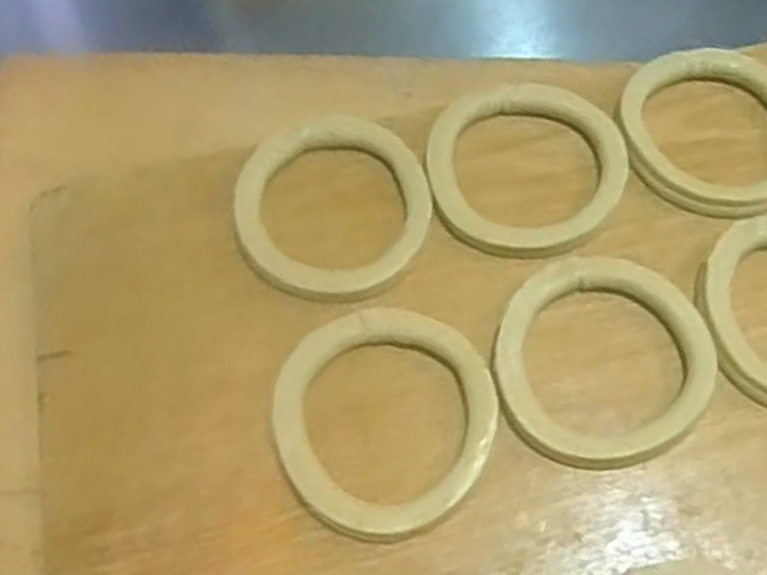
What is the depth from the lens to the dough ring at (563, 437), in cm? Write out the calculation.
Edges: (492, 362), (717, 362)
Real size across the view ≈ 14.5 cm
Size in the image = 717 − 492 = 225 px
Focal length ≈ 880 px
Depth = focal length × real size / size in the image = 880 × 14.5 / 225 = 56.7 cm
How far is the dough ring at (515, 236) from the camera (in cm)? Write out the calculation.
Edges: (425, 169), (628, 169)
Real size across the view ≈ 14.5 cm
Size in the image = 628 − 425 = 203 px
Depth = focal length × real size / size in the image = 880 × 14.5 / 203 = 62.9 cm
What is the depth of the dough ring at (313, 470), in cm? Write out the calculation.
Edges: (384, 308), (384, 540)
Real size across the view ≈ 14.3 cm
Size in the image = 540 − 308 = 232 px
Depth = focal length × real size / size in the image = 880 × 14.3 / 232 = 54.2 cm
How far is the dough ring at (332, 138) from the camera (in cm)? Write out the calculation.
Edges: (232, 208), (432, 208)
Real size across the view ≈ 13.6 cm
Size in the image = 432 − 232 = 200 px
Depth = focal length × real size / size in the image = 880 × 13.6 / 200 = 59.8 cm
